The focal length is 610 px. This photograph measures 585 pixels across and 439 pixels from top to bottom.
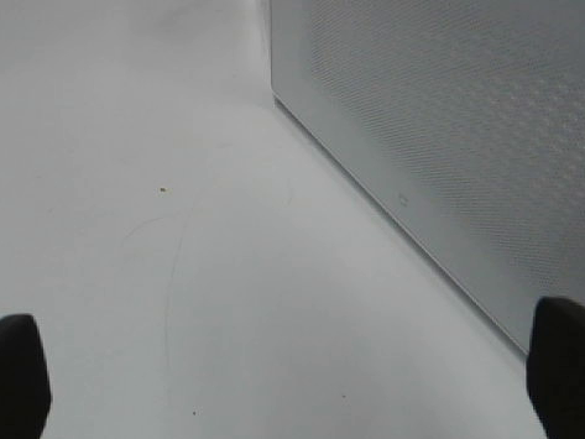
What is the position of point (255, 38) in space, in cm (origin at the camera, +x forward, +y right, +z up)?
(60.9, -3.7, 18.1)

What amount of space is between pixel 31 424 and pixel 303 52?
0.383 metres

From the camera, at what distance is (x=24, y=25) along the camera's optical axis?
2.051 ft

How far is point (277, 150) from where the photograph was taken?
19.98 inches

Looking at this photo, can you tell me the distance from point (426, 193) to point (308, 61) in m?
0.139

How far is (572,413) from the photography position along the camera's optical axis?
0.354ft

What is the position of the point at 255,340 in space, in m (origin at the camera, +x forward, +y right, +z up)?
(0.396, -0.024, -0.078)

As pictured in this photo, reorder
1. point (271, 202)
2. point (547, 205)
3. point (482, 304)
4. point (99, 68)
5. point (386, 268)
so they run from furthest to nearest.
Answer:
1. point (99, 68)
2. point (271, 202)
3. point (386, 268)
4. point (482, 304)
5. point (547, 205)

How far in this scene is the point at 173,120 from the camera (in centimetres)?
53.2

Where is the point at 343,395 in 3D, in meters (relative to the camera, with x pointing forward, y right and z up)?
(0.372, 0.031, -0.106)

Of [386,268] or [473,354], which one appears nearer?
[473,354]

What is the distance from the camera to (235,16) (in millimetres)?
635

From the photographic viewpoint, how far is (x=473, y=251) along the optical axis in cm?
38.0

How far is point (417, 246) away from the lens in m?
0.445

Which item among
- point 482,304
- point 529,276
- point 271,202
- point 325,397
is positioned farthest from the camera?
point 271,202

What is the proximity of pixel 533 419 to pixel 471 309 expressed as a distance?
0.077 m

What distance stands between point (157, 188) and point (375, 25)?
0.215 m

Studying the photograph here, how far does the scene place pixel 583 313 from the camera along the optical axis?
0.365 ft

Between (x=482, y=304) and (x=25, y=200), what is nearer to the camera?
(x=482, y=304)

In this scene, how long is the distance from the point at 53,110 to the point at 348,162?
0.880 feet

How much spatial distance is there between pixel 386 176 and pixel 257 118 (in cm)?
15.4

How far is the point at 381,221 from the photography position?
0.458m
